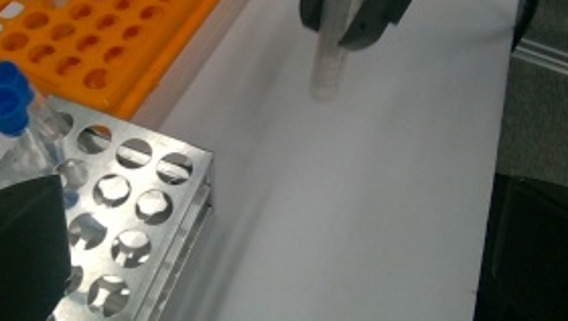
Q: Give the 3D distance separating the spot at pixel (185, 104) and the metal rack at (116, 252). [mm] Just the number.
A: 157
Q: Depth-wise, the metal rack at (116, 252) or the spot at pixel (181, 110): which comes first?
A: metal rack at (116, 252)
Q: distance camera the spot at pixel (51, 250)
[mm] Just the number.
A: 77
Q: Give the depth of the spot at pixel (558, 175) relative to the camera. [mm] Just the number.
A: 1142
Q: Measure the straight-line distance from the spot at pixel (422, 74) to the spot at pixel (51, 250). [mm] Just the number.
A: 350
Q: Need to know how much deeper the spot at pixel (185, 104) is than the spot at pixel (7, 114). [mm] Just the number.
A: 163
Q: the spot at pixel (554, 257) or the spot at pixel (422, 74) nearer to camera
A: spot at pixel (554, 257)
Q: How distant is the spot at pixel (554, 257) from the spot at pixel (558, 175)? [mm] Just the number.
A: 1233
